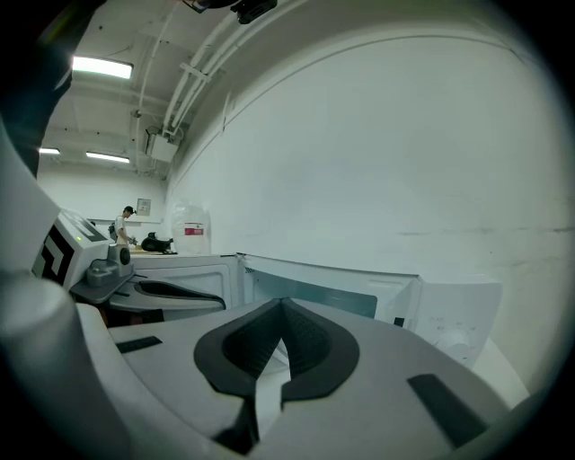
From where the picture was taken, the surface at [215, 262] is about 28.6 cm away.
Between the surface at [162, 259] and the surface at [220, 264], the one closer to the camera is the surface at [162, 259].
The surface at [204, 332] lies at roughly 5.3 cm from the camera.
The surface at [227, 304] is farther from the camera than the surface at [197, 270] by 4.6 cm.
